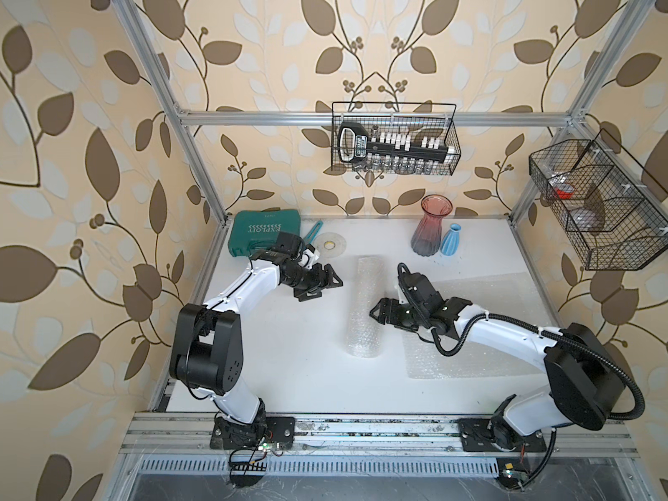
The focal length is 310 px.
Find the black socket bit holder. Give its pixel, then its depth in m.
(385, 150), 0.852 m
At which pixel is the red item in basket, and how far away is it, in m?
(562, 191), 0.821 m
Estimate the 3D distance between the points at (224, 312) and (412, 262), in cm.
74.3
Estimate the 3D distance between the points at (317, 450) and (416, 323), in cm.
38.5
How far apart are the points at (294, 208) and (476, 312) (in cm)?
84.3
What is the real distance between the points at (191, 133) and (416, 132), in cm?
71.9
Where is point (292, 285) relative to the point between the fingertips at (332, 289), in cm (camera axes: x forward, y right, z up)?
-11.0, -9.3, 2.5
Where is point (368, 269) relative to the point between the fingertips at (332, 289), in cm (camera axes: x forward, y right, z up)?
8.9, 10.7, 5.0
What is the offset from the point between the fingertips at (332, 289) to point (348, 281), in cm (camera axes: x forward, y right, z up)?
15.2, 4.5, 0.6
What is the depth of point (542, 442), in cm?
74.3
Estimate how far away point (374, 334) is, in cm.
84.7
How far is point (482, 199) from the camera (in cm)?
119.8
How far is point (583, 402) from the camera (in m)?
0.43
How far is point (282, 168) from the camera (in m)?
1.09
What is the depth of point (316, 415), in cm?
78.9
